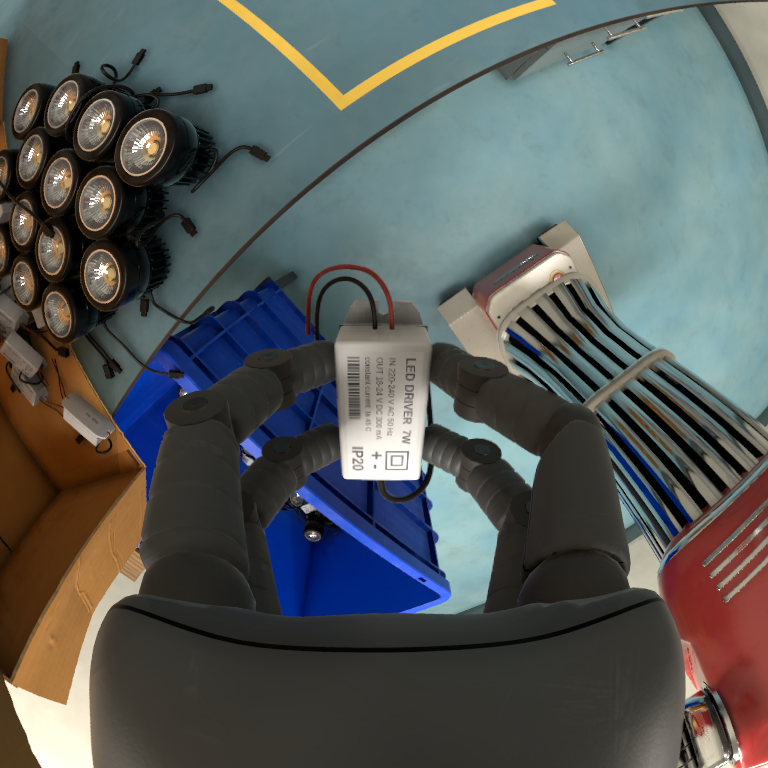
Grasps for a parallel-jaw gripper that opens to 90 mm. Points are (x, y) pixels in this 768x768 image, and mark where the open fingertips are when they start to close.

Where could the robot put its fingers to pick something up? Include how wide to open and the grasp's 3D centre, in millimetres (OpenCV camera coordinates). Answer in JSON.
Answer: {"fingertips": [[69, 388], [117, 432]], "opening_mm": 90, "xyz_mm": [-362, 32, 317]}

